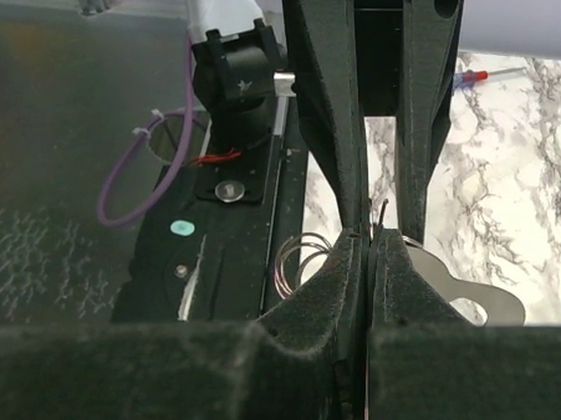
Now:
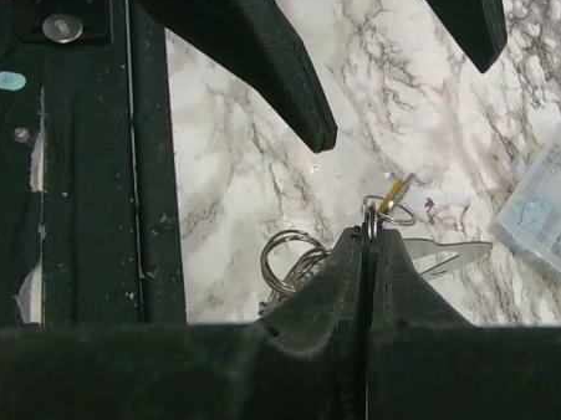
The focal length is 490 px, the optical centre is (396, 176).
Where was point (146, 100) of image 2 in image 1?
[281, 253]
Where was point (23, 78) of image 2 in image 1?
[192, 227]
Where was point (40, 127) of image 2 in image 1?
[196, 266]
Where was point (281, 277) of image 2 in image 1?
out of view
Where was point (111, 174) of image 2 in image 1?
[242, 313]
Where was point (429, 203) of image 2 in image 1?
hidden
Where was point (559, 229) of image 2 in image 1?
out of view
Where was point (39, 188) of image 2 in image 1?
[183, 318]
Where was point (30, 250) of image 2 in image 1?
hidden
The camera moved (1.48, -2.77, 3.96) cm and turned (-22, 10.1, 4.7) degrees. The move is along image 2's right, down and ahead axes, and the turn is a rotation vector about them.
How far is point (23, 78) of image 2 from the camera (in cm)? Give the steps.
Same point in image 1: (192, 227)
Lens distortion: too large to triangulate
Estimated depth ≈ 38.9 cm
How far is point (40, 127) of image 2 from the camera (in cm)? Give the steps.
Same point in image 1: (196, 266)
Lens distortion: too large to triangulate
Estimated depth ≈ 37.8 cm
